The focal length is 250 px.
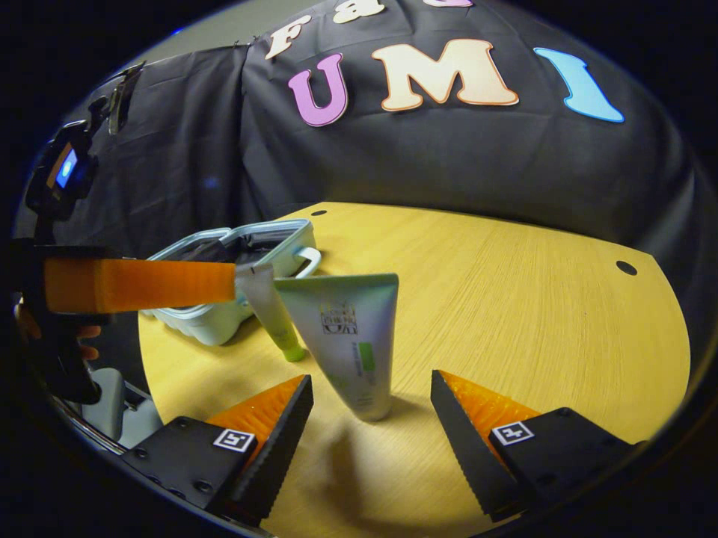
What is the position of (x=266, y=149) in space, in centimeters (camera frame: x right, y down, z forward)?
(-42.9, -62.5, 92.8)

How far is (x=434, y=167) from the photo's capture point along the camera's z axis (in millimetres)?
595

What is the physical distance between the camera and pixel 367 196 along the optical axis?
2.570 ft

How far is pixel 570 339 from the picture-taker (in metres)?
0.182

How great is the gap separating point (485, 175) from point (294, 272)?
1.751 feet

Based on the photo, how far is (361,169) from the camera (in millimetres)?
736

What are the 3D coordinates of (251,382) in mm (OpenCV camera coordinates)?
(-123, 143, 224)

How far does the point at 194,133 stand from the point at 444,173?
1064 mm

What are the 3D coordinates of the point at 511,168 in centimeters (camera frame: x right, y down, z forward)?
(37.6, -28.9, 46.2)

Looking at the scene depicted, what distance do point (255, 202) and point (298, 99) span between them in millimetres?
659

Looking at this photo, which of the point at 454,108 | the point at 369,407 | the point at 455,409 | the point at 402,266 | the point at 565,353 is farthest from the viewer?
the point at 454,108

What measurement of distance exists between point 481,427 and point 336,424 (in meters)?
0.144

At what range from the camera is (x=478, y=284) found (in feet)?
1.059

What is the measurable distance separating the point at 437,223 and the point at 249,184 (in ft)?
3.320

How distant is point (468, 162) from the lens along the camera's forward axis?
0.528 m

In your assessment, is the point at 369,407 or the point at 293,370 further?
the point at 293,370

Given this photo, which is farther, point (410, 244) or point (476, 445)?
point (410, 244)

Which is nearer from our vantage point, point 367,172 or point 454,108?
point 454,108

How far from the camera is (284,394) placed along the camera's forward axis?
11.5cm

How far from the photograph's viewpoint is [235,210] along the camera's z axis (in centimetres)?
114.4

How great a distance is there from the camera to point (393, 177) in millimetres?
688

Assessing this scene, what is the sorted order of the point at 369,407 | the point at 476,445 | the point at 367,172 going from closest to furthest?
the point at 476,445 → the point at 369,407 → the point at 367,172

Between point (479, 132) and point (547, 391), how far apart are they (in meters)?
0.627
